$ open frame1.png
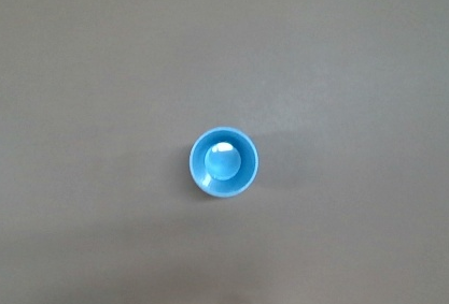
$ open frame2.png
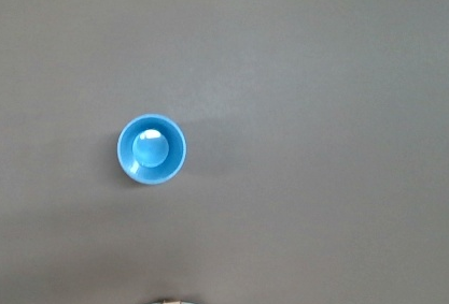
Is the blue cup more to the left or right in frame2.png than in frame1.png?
left
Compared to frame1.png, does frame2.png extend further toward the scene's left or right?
right
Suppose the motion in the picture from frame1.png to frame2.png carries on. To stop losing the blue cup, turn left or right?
left
